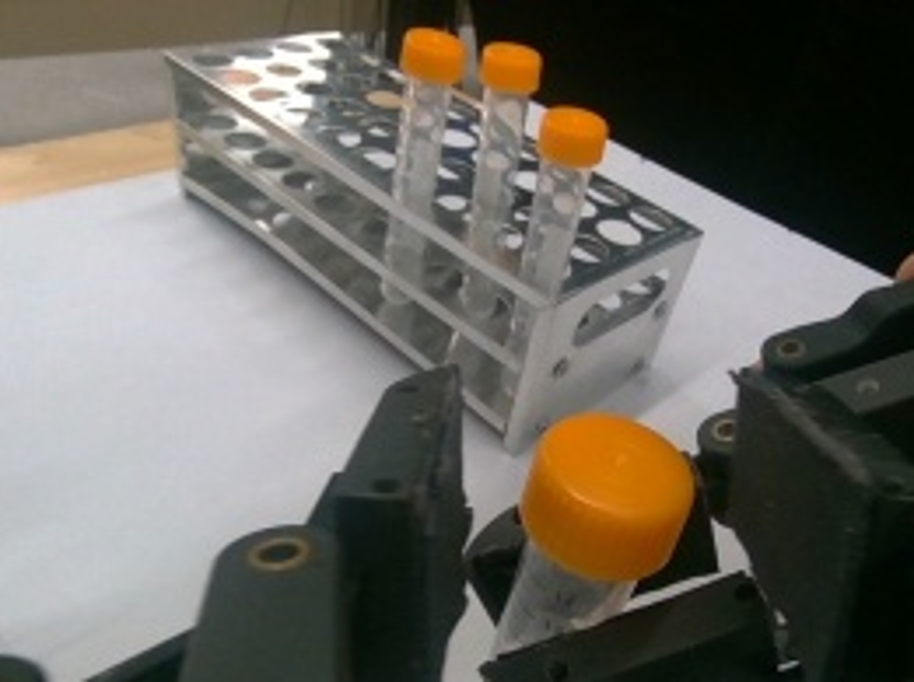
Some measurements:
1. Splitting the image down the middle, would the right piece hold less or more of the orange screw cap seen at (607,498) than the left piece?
More
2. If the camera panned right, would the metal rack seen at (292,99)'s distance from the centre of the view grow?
Yes
